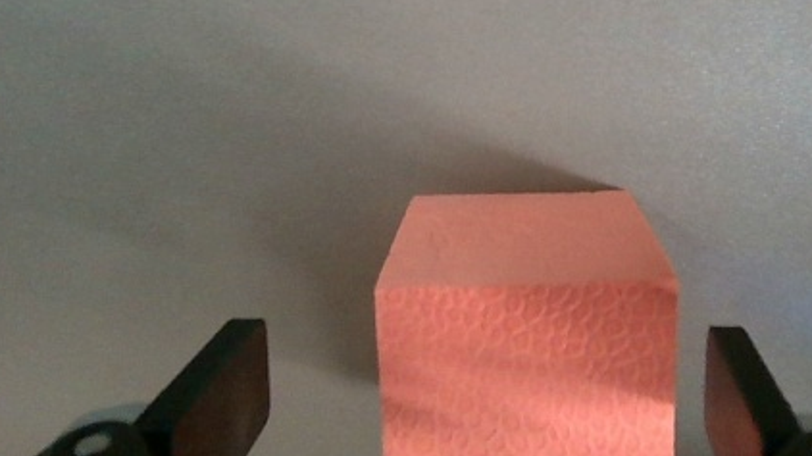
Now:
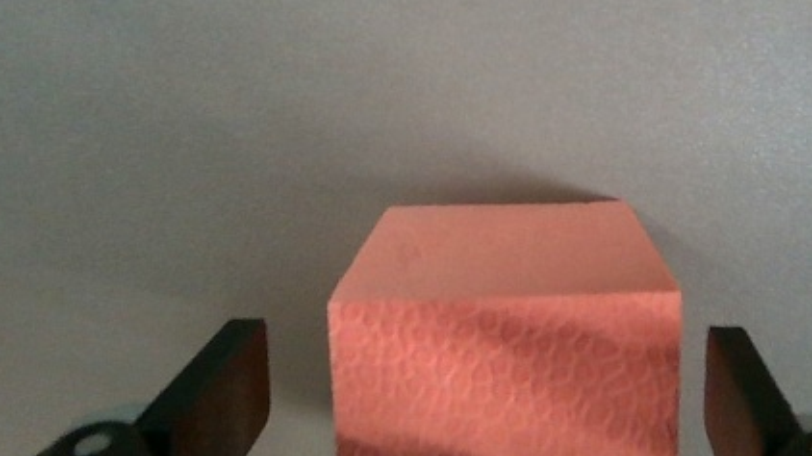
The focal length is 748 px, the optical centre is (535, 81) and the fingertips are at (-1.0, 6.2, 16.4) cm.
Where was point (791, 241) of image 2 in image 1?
[777, 226]
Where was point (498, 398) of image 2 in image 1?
[521, 369]
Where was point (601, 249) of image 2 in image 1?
[607, 237]
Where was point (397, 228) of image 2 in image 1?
[425, 216]
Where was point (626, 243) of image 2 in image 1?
[629, 231]
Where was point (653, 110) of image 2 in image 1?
[653, 108]
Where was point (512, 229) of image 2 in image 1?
[528, 218]
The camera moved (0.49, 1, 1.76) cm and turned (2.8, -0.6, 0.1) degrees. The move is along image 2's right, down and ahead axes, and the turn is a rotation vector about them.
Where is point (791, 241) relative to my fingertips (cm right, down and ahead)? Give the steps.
Same point in image 1: (777, 226)
Lens distortion: small
Without the rotation = (777, 226) rotated by (-2.8, 0.6, -0.1) degrees = (789, 264)
Parallax in y = 264 - 241 = 23 px
Pixels from centre = 264 - 81 = 183 px
Depth = (focal length * move down - pixels from centre * move ahead) / parallax = (748 * 1 - 183 * 1.76) / 23 = (748 - 322.08) / 23 = 425.92 / 23 = 18.5 cm
Right of the camera = (x - centre x) * depth / focal length = (791 - 535) * 18.5 / 748 = 6.3 cm
Down from the camera = (y - centre y) * depth / focal length = (241 - 81) * 18.5 / 748 = 4.0 cm
Offset = (right, down, depth) - fingertips = (6.3, 4.0, 18.5) - (-1.0, 6.2, 16.4) = (7.3, -2.2, 2.1) cm
Between the fingers? no
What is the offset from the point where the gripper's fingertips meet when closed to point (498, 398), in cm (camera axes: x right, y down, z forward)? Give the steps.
Same point in image 1: (521, 369)
Lens distortion: small
Without the rotation = (521, 369) rotated by (-2.8, 0.6, -0.1) degrees = (529, 412)
Parallax in x = 529 - 498 = 31 px
Pixels from centre = 529 - 535 = -6 px
Depth = (focal length * move right - pixels from centre * move ahead) / parallax = (748 * 0.49 - (-6) * 1.76) / 31 = (366.52 - (-10.56)) / 31 = 377.08 / 31 = 12.2 cm
Right of the camera = (x - centre x) * depth / focal length = (498 - 535) * 12.2 / 748 = -0.6 cm
Down from the camera = (y - centre y) * depth / focal length = (398 - 81) * 12.2 / 748 = 5.2 cm
Offset = (right, down, depth) - fingertips = (-0.6, 5.2, 12.2) - (-1.0, 6.2, 16.4) = (0.4, -1.0, -4.2) cm
Between the fingers? maybe
